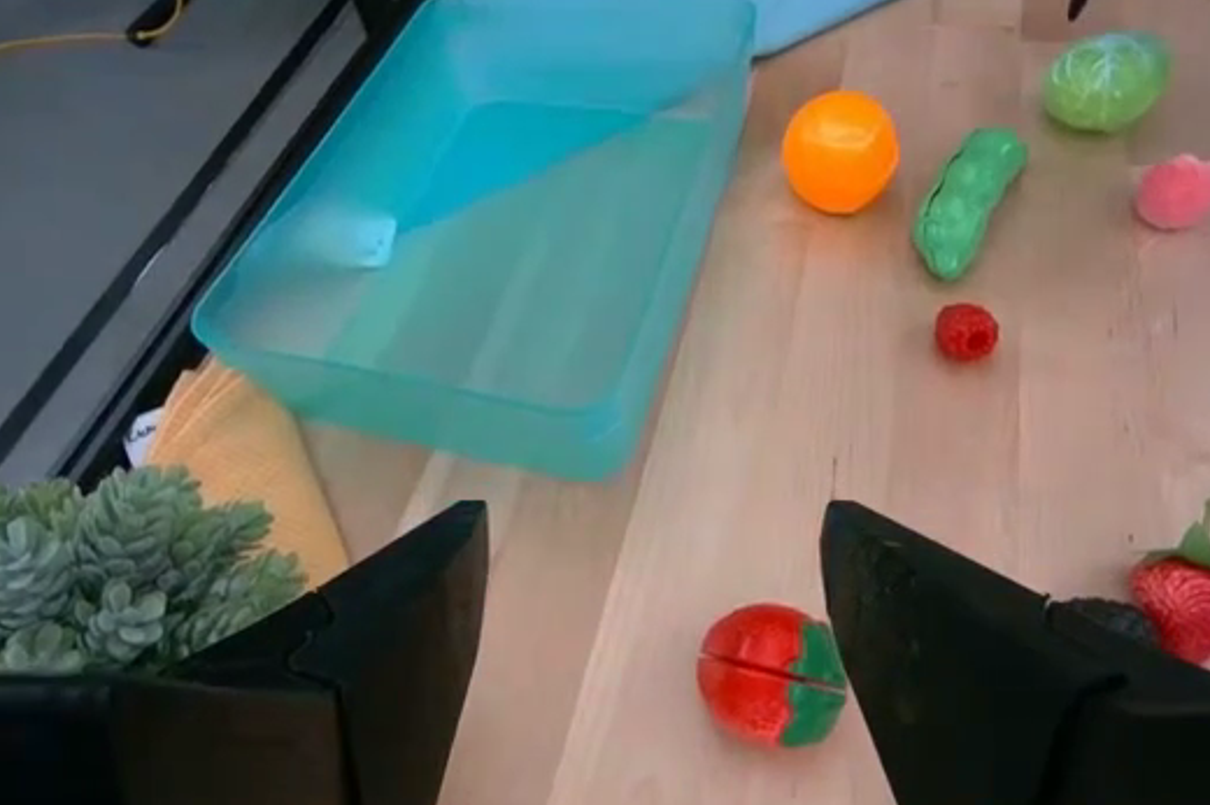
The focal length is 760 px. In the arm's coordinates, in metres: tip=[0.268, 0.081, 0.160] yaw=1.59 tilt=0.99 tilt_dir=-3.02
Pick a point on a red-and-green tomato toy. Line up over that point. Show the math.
Red-and-green tomato toy: at (773, 680)
Spot straight below the gripper: (708, 771)
Offset right in the picture ≈ 0.022 m
Offset up in the picture ≈ 0.018 m
Picture right, in the arm's axes = (cos(yaw), sin(yaw)) = (cos(1.59), sin(1.59)) = (-0.019, 1.000)
Picture up, in the arm's axes = (-sin(yaw), cos(yaw)) = (-1.000, -0.019)
Move = offset right × picture right + offset up × picture up = 0.022 × (-0.019, 1.000) + 0.018 × (-1.000, -0.019) = (-0.018, 0.022) m
Target = tip + move = (0.268, 0.081) + (-0.018, 0.022) = (0.250, 0.103) m
Length of the move = √((-0.018)² + 0.022²) = 0.028 m
Lined up already (within 0.02 m)? 0.028 ≥ 0.02, so no
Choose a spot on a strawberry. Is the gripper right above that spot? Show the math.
Strawberry: at (1197, 596)
Spot straight below the gripper: (708, 771)
Offset right in the picture ≈ 0.155 m
Offset up in the picture ≈ 0.039 m
Picture right, in the arm's axes = (cos(yaw), sin(yaw)) = (cos(1.59), sin(1.59)) = (-0.019, 1.000)
Picture up, in the arm's axes = (-sin(yaw), cos(yaw)) = (-1.000, -0.019)
Move = offset right × picture right + offset up × picture up = 0.155 × (-0.019, 1.000) + 0.039 × (-1.000, -0.019) = (-0.042, 0.154) m
Target = tip + move = (0.268, 0.081) + (-0.042, 0.154) = (0.226, 0.235) m
Length of the move = √((-0.042)² + 0.154²) = 0.160 m
Lined up (within 0.02 m)? 0.160 ≥ 0.02, so no
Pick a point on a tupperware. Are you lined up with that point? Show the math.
Tupperware: at (447, 296)
Spot straight below the gripper: (708, 771)
Offset right in the picture ≈ -0.110 m
Offset up in the picture ≈ 0.223 m
Picture right, in the arm's axes = (cos(yaw), sin(yaw)) = (cos(1.59), sin(1.59)) = (-0.019, 1.000)
Picture up, in the arm's axes = (-sin(yaw), cos(yaw)) = (-1.000, -0.019)
Move = offset right × picture right + offset up × picture up = -0.110 × (-0.019, 1.000) + 0.223 × (-1.000, -0.019) = (-0.221, -0.114) m
Target = tip + move = (0.268, 0.081) + (-0.221, -0.114) = (0.047, -0.033) m
Length of the move = √((-0.221)² + (-0.114)²) = 0.249 m
Lined up (within 0.02 m)? 0.249 ≥ 0.02, so no
